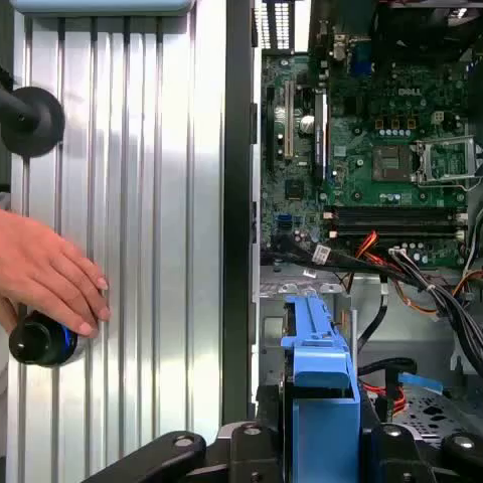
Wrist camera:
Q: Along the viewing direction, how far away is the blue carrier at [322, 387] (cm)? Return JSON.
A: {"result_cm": 12.2}
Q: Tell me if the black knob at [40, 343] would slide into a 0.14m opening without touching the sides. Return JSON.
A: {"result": true}
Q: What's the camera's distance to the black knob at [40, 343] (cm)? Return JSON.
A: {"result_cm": 41.9}
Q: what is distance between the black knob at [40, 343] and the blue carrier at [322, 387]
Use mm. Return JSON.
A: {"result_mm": 408}
